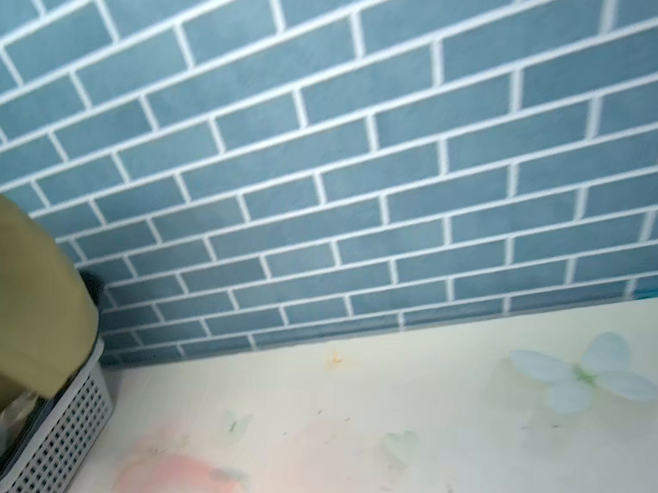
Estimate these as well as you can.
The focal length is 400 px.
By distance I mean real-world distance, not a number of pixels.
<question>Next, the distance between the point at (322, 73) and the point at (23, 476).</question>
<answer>19.5 inches</answer>
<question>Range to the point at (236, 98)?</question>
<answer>16.6 inches</answer>
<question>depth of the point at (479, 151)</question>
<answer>17.7 inches</answer>
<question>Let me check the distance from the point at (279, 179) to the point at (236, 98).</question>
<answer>3.6 inches</answer>
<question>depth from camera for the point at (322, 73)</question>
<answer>16.2 inches</answer>
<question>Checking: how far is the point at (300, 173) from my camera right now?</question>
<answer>18.2 inches</answer>
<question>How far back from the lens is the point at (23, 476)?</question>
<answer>14.0 inches</answer>
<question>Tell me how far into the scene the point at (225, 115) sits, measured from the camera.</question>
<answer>16.9 inches</answer>
